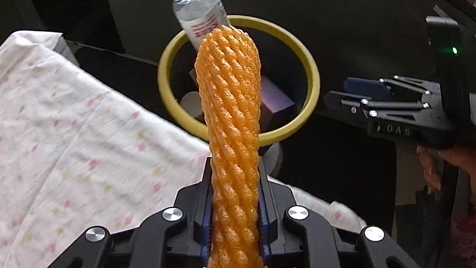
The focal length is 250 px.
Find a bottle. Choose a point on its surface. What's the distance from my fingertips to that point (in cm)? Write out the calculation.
Where the fingertips would meet: pixel (229, 171), depth: about 13.1 cm
Bottle: pixel (199, 11), depth: about 31.6 cm
Forward = object depth - fingertip depth = 31.6 - 13.1 = 18.5 cm
Right of the fingertips: about -4.0 cm
Down from the fingertips: about -16.1 cm
Distance = sqrt(forward^2 + right^2 + down^2) = sqrt(18.5^2 + (-4.0)^2 + (-16.1)^2) = 24.8 cm
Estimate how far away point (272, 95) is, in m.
0.40
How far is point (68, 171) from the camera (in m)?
0.21
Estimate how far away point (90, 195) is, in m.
0.20
